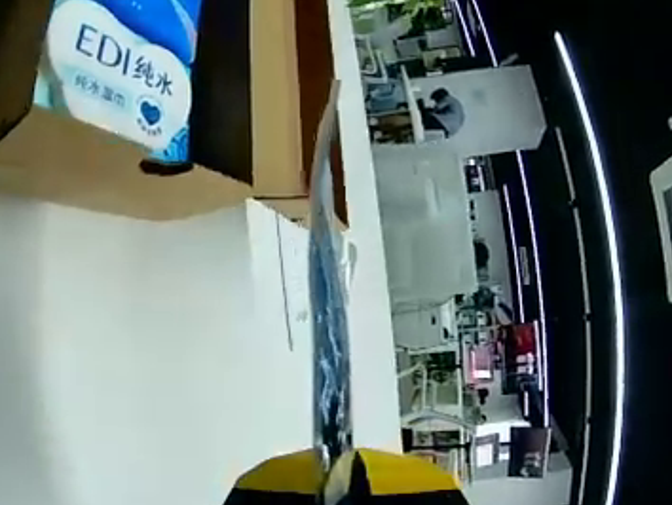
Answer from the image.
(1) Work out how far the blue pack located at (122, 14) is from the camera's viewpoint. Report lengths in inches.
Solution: 6.8 inches.
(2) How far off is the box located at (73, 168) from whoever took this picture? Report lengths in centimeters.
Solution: 14.6 centimeters.
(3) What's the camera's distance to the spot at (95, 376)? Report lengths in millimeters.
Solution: 200 millimeters.
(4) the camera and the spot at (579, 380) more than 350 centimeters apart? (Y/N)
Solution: Y.
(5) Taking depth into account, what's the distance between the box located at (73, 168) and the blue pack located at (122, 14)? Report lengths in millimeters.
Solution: 100 millimeters.
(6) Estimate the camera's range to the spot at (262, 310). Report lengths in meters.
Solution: 0.415 meters.
